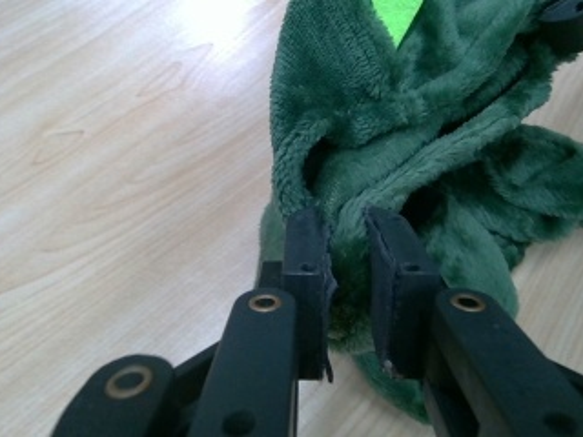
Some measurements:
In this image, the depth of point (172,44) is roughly 26 cm.
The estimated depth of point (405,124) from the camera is 10 cm.
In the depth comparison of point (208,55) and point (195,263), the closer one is point (195,263).
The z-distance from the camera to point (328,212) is 10 cm.
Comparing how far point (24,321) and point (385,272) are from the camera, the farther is point (24,321).
